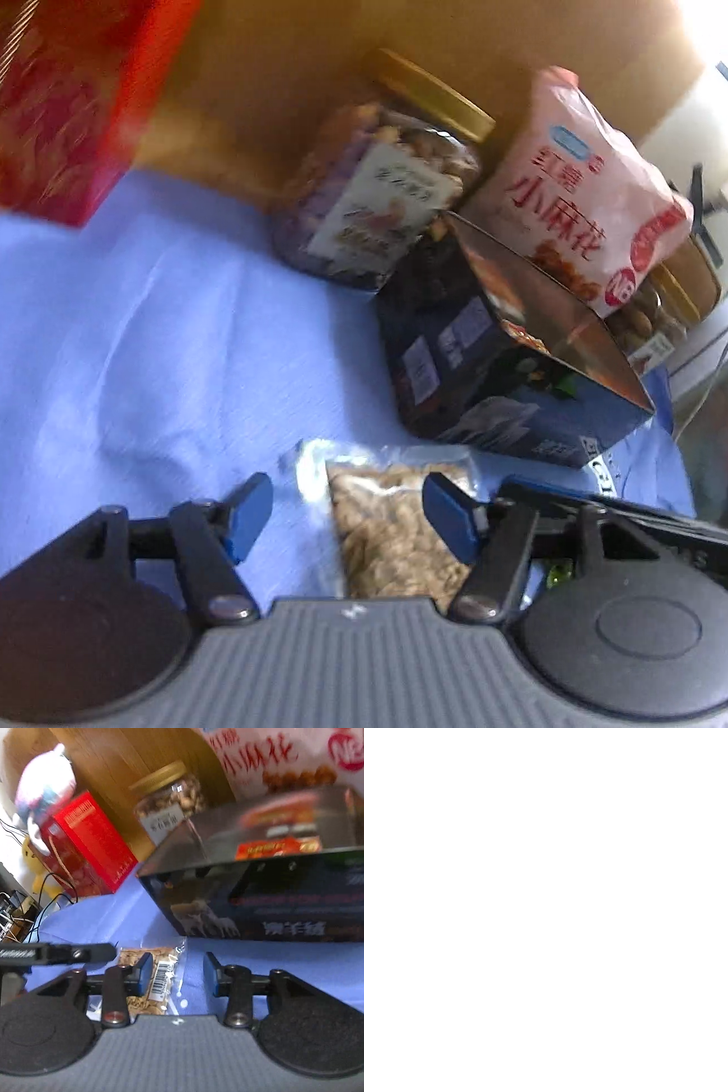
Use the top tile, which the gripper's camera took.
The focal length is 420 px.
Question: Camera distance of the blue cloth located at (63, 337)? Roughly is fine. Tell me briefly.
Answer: About 6 inches from the camera.

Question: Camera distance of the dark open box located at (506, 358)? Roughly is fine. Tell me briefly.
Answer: About 7 inches from the camera.

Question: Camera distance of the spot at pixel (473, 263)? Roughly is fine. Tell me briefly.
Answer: About 8 inches from the camera.

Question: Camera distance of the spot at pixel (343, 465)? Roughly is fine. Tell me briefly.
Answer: About 7 inches from the camera.

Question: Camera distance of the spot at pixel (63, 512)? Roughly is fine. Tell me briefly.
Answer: About 4 inches from the camera.

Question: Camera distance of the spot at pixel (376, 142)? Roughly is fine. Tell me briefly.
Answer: About 8 inches from the camera.

